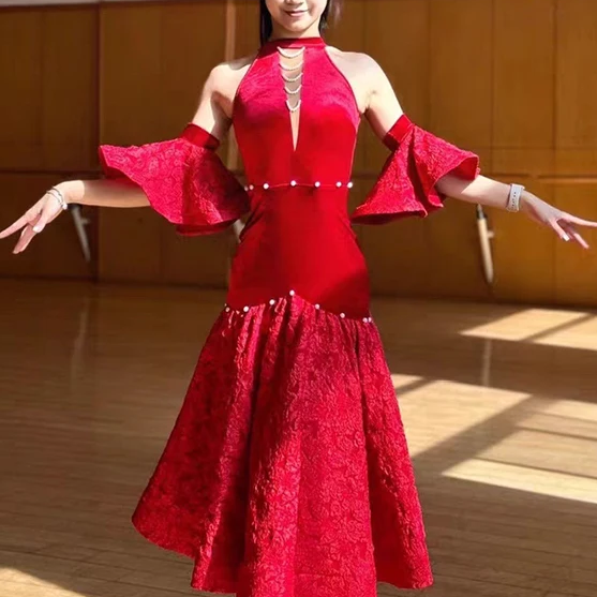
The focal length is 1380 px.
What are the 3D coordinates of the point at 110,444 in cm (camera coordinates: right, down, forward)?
(-74, 57, 540)

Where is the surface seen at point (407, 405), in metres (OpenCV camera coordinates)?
(0.50, 0.49, 6.28)

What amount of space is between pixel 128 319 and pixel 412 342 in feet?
6.99

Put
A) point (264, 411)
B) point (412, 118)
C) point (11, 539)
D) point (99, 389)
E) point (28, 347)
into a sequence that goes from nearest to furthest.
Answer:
point (264, 411) < point (11, 539) < point (99, 389) < point (28, 347) < point (412, 118)

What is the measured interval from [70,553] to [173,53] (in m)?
8.05

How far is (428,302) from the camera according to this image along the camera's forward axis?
10.5 metres

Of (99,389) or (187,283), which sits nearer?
(99,389)

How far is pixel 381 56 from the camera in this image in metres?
10.8

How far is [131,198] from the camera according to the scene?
2.66 metres

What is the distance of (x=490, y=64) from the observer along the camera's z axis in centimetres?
1047

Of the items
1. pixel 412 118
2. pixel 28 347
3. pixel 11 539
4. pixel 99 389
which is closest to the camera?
pixel 11 539

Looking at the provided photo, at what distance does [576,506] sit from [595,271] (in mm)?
5990

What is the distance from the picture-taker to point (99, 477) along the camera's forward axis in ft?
15.8

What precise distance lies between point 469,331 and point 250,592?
6.61 m

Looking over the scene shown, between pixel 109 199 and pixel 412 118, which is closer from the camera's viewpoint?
pixel 109 199

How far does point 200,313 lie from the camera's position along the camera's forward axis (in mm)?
9826

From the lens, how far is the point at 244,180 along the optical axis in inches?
429

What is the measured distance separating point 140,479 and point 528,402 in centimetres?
223

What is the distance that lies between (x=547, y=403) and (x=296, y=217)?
4005 millimetres

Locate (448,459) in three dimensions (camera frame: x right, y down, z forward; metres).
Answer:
(0.56, 0.60, 5.14)

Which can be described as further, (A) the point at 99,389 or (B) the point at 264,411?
(A) the point at 99,389

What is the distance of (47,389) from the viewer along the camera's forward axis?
663 cm

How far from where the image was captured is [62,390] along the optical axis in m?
6.61
